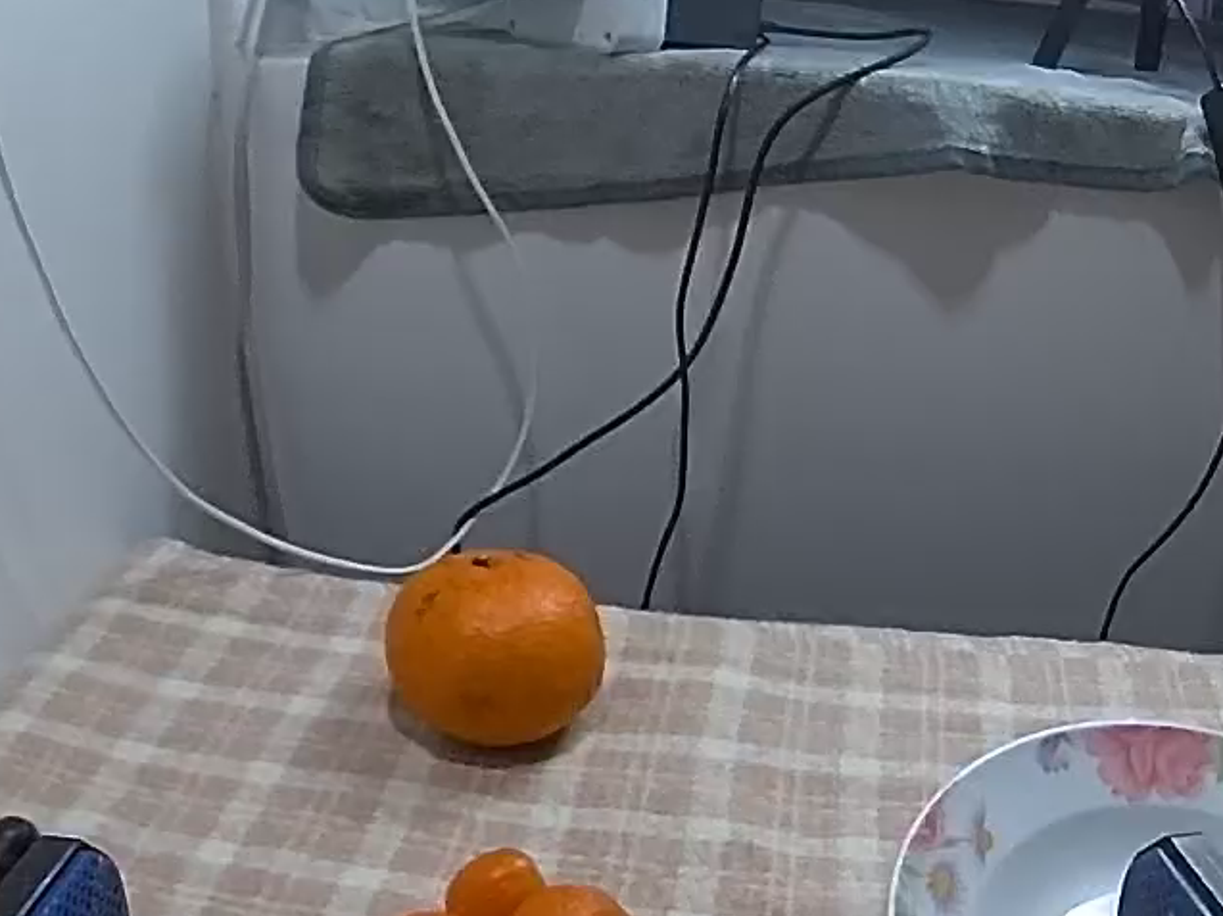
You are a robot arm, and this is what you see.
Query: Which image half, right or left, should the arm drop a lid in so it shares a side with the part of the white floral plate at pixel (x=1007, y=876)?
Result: right
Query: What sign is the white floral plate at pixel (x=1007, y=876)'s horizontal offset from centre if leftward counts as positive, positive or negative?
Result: negative
